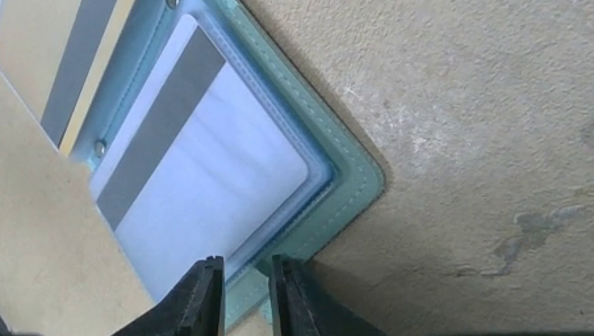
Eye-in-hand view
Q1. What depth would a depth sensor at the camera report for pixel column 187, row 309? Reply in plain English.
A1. Roughly 108 millimetres.

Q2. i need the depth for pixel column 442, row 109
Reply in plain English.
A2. Roughly 117 millimetres.

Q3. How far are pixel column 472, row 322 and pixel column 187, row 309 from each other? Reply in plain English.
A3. Somewhere around 61 millimetres.

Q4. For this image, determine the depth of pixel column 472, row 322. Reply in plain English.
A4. It's about 125 millimetres away.

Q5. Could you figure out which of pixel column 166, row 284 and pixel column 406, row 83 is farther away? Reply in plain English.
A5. The more distant is pixel column 166, row 284.

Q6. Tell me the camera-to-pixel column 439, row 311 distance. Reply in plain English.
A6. 130 millimetres from the camera.

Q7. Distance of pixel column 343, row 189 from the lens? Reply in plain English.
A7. The camera is 136 millimetres from pixel column 343, row 189.

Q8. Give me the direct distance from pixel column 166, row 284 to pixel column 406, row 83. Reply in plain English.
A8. Close to 105 millimetres.

